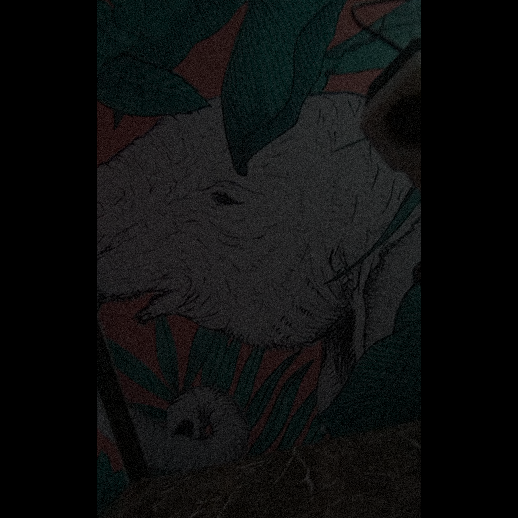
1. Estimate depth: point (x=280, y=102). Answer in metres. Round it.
0.75 m.
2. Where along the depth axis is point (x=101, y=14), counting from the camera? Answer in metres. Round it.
0.81 m.
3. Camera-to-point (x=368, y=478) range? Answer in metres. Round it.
0.45 m.
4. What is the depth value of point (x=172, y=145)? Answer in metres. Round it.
0.77 m.
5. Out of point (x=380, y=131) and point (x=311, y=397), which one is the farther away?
Point (x=311, y=397).
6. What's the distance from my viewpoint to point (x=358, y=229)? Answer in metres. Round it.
0.72 m.
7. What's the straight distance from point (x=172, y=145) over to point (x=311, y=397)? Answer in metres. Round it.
0.54 m.
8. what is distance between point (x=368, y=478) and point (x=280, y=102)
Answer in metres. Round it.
0.65 m.
